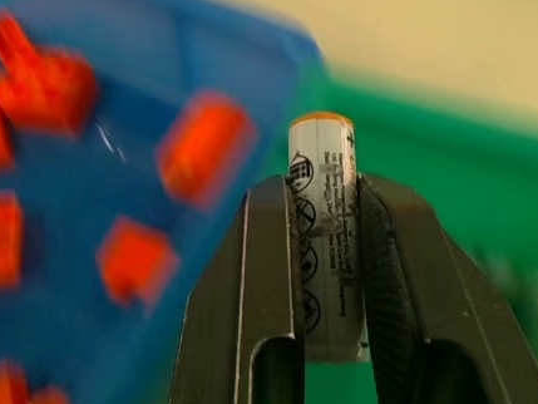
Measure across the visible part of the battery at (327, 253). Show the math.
Actual span ≈ 4.5 cm
Edge pixels: (318, 114), (335, 362)
Apparent span = √((335 − 318)² + (362 − 114)²) = 249 px
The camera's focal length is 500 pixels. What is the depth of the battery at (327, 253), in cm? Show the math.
Depth = focal length × actual span ÷ apparent span = 500 × 4.5 ÷ 249 = 9.0 cm
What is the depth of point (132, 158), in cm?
21.0
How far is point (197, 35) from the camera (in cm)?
19.1
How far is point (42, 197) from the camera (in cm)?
20.2
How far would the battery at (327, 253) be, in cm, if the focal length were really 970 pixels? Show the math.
Depth = focal length × actual span ÷ apparent span = 970 × 4.5 ÷ 249 = 17.5 cm
